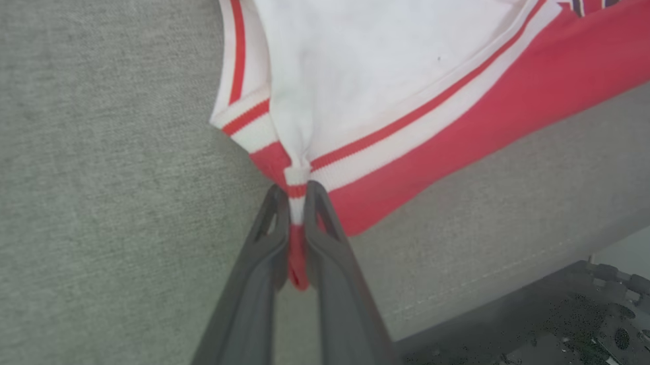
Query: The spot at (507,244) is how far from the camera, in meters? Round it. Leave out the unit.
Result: 0.15
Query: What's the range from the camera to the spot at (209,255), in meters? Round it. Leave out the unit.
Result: 0.12
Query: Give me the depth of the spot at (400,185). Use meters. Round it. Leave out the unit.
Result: 0.14
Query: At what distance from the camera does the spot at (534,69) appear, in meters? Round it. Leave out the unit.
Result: 0.16
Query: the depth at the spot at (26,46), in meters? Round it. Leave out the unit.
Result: 0.11
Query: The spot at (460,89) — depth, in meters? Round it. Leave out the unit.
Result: 0.15
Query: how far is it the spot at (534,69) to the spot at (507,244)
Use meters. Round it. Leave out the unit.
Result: 0.09
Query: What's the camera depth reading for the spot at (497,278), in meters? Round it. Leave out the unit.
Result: 0.15
